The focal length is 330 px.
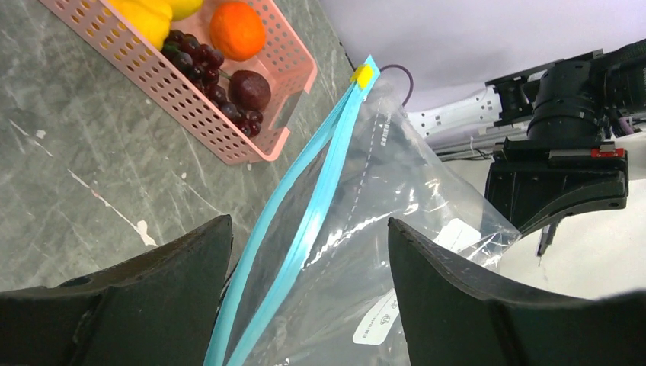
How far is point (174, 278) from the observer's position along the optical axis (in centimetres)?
9.2

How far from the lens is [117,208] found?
342 mm

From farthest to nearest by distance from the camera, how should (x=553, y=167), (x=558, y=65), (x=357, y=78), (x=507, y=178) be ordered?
1. (x=558, y=65)
2. (x=507, y=178)
3. (x=553, y=167)
4. (x=357, y=78)

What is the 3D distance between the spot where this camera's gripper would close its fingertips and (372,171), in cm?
8.5

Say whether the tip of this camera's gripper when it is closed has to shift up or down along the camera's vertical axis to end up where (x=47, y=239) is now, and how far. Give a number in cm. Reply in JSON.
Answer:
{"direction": "down", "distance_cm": 3.1}

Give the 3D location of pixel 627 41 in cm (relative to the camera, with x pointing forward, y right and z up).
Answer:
(61.1, 57.2, 26.9)

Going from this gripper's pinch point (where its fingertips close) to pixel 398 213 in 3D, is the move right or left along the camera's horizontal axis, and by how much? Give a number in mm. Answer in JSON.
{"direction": "right", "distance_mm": 58}

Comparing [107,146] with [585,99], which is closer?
[585,99]

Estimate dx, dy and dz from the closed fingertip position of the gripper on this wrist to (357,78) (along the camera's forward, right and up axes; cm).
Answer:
(5.7, 2.8, 8.4)

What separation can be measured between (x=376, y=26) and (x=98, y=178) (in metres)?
0.66

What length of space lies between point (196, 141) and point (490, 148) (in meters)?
0.72

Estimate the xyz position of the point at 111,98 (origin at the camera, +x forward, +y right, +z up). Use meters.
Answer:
(0.352, -0.228, 0.093)

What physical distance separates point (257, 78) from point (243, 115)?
5.7cm

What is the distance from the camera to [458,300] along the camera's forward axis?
0.07 m

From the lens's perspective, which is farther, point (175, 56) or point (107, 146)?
point (175, 56)

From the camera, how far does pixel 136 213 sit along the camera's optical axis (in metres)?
0.36

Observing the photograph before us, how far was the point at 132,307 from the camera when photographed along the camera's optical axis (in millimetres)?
72

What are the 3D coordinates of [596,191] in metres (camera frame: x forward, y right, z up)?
(0.270, 0.227, -0.005)

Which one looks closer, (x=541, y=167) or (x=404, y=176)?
(x=404, y=176)

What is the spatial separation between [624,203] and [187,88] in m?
0.42

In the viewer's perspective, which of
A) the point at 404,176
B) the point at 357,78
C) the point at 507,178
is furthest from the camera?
the point at 507,178

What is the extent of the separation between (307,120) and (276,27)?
7.24 inches

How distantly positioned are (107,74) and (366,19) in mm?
588

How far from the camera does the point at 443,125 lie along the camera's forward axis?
0.57 meters

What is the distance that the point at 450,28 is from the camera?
708mm

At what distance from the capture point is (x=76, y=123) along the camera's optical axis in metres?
0.32

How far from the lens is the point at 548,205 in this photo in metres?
0.28
